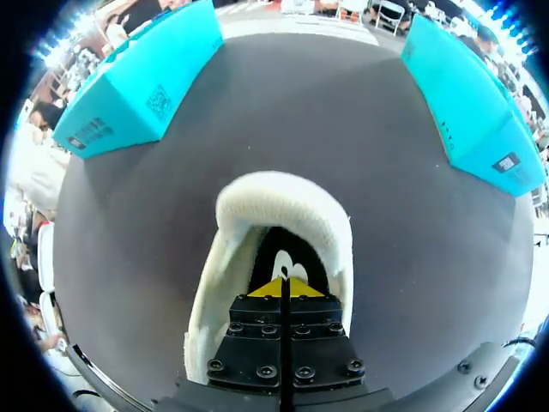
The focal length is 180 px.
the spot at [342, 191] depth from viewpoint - 7 inches.
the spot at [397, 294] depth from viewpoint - 6 inches.
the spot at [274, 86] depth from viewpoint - 8 inches.
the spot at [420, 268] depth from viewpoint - 6 inches.
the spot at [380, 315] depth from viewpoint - 6 inches.
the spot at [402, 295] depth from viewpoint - 6 inches.
